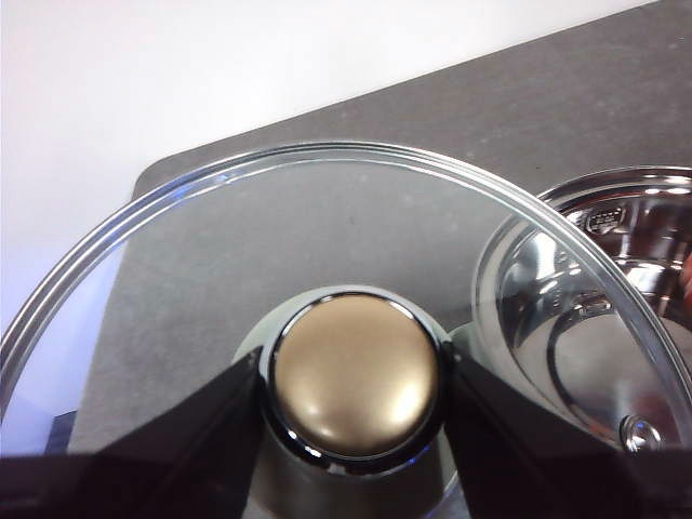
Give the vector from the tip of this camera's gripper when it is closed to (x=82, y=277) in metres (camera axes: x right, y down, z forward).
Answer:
(-0.087, -0.021, 0.026)

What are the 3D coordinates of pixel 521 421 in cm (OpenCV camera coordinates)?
(3.0, 2.9, 8.8)

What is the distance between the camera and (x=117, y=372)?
0.576 meters

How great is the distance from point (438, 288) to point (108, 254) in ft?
1.333

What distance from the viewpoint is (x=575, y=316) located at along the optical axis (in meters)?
0.381

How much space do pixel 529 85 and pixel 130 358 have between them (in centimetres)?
65.1

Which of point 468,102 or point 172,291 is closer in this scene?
point 172,291

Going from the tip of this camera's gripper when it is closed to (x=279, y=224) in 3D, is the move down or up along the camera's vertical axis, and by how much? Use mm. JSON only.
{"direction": "up", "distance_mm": 76}

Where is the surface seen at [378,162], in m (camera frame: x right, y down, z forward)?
(0.009, -0.036, 0.179)

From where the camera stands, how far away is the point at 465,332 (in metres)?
0.349

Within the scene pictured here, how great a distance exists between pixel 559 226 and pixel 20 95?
82.2 cm

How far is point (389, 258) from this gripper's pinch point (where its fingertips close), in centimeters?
44.5

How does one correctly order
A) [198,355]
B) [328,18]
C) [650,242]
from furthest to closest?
[328,18]
[198,355]
[650,242]

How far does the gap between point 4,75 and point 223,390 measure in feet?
2.656

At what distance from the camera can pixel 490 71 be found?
2.531 ft

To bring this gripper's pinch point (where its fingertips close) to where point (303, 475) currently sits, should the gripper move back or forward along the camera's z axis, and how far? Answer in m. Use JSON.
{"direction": "back", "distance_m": 0.024}

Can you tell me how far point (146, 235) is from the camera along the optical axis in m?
0.738

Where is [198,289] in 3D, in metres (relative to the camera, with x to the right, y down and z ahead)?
(-0.200, 0.037, 0.630)

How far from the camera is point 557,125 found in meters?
0.644

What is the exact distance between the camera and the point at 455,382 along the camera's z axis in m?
0.108

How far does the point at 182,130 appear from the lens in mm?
805

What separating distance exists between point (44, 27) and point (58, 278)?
2.212 ft

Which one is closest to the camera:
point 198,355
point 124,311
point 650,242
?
point 650,242

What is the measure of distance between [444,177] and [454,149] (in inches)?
20.56

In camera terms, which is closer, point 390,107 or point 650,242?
point 650,242

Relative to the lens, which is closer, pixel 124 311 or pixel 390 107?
pixel 124 311

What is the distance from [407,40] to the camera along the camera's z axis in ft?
2.444
